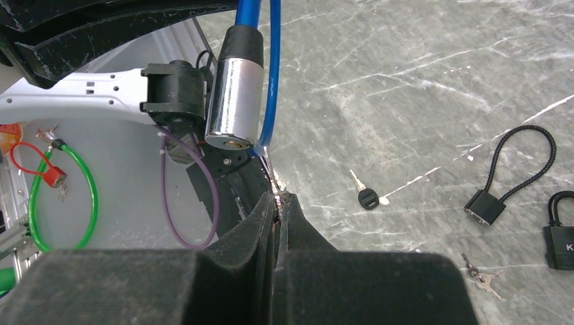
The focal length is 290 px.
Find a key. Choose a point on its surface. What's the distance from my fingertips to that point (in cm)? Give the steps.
Where the fingertips would meet: at (280, 198), depth ≈ 14.9 cm
Key: at (367, 194), depth ≈ 41.7 cm
Ahead = object depth − fingertip depth = 41.7 − 14.9 = 26.8 cm
Right of the fingertips ≈ 11.3 cm
Down from the fingertips ≈ 2.9 cm
Distance = √(ahead² + right² + down²) = √(26.8² + 11.3² + 2.9²) = 29.2 cm
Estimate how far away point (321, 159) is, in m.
0.448
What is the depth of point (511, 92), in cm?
38.5
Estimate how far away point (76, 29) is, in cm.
13.8
